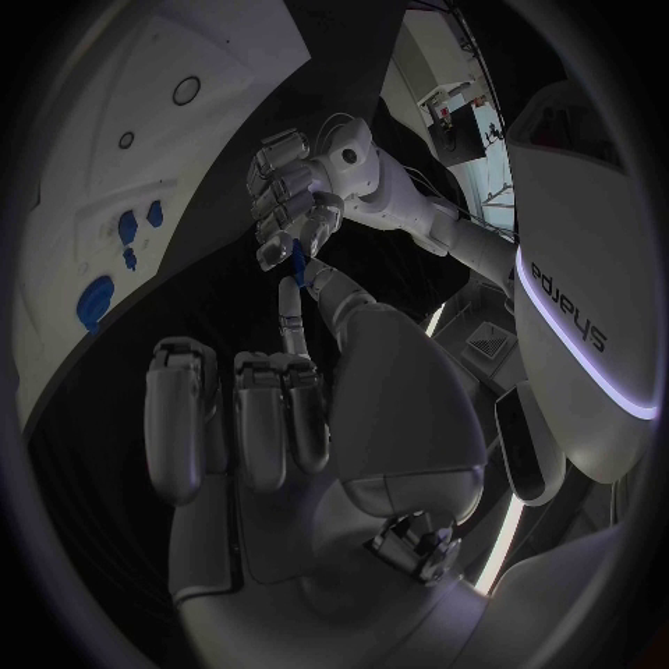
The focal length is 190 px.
As for the surface at <202, 188> and the surface at <489, 365>, the farther away is the surface at <489, 365>.
As for the surface at <484, 201> and the surface at <392, 264>, the farther away is the surface at <484, 201>.
As for the surface at <177, 262> and the surface at <420, 254>, the farther away is the surface at <420, 254>.
